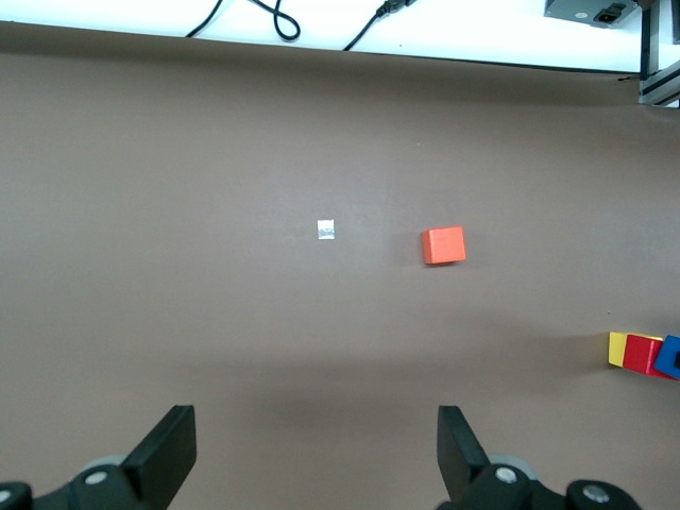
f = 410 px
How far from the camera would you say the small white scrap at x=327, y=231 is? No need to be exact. Depth: 629mm.
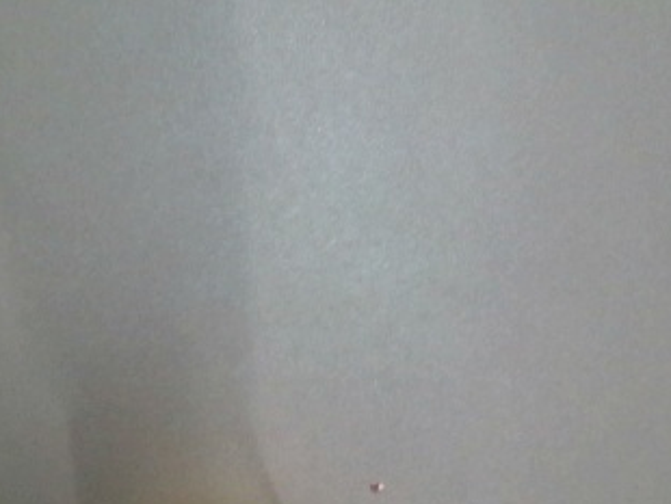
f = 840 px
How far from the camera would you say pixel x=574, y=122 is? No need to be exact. Depth: 279mm.
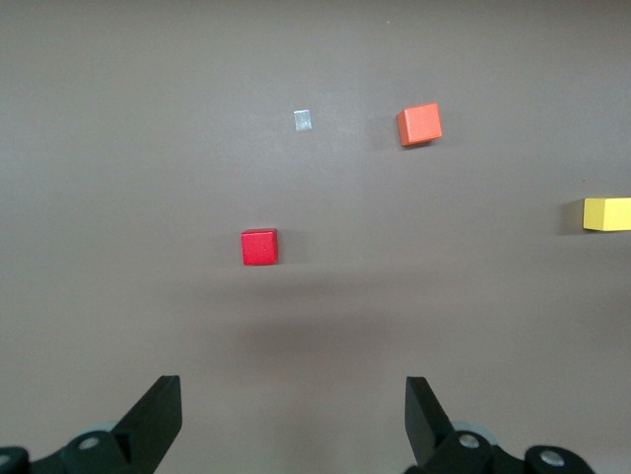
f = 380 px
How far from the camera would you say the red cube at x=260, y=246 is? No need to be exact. Depth: 568mm.
